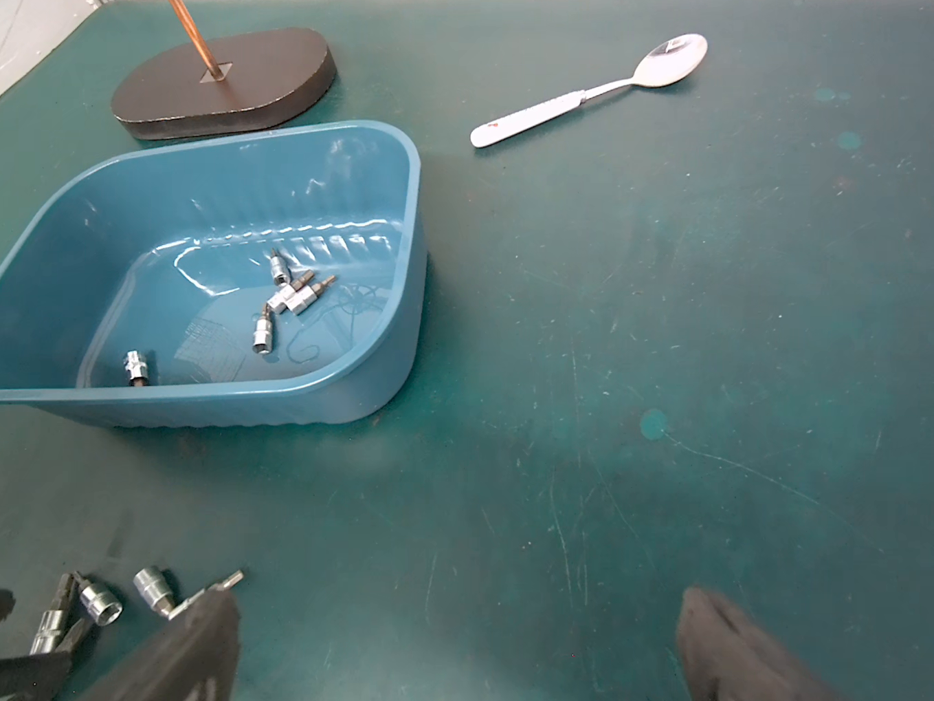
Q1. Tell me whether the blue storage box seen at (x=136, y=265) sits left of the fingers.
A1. yep

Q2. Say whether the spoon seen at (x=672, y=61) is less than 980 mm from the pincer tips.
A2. yep

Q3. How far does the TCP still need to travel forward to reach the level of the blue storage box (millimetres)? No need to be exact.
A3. 270 mm

